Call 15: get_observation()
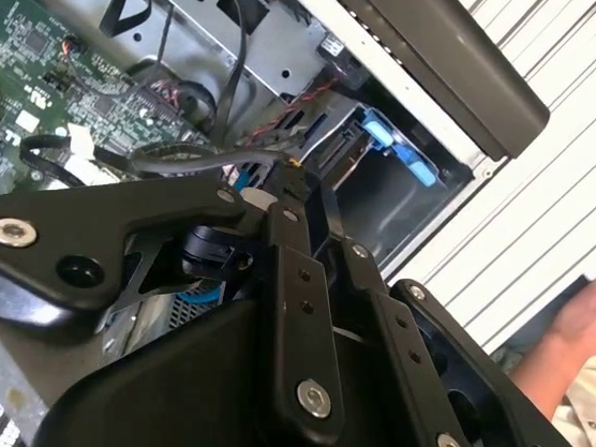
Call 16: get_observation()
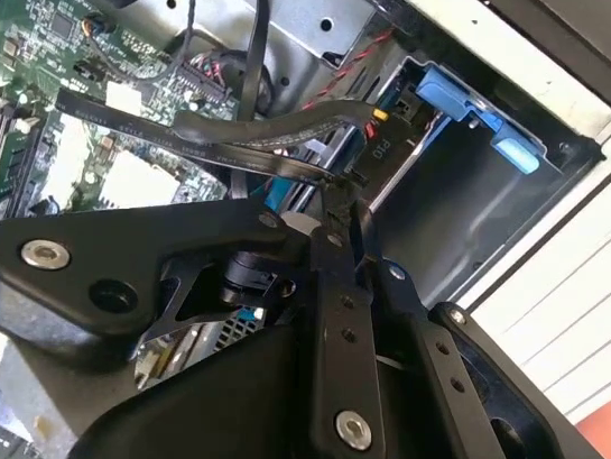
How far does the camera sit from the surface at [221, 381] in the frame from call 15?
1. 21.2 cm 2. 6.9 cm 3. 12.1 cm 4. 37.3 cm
2.

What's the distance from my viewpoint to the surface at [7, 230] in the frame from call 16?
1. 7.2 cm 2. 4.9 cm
1.

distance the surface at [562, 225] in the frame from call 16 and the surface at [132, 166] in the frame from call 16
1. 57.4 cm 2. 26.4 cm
2.

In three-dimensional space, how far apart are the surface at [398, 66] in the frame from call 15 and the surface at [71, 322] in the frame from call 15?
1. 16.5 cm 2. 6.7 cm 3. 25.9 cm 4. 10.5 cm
1.

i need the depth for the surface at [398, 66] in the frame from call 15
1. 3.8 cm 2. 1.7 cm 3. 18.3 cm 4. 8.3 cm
3.

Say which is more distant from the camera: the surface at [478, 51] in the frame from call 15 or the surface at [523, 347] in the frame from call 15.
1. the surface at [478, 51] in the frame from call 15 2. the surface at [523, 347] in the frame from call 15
2.

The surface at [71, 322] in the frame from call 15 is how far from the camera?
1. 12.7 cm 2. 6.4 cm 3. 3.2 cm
2.

